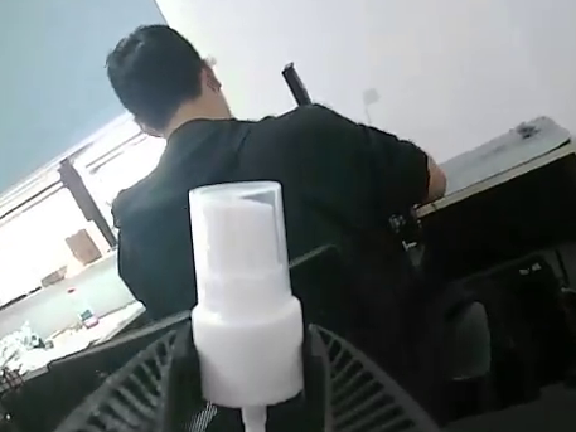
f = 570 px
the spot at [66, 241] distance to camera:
2.3 m
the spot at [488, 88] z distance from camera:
1.6 m
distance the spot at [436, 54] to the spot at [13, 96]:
1.5 m
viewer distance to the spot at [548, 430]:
0.4 m
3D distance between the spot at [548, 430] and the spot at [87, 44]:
2.0 m
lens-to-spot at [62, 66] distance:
2.1 m
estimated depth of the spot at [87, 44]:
2.0 m
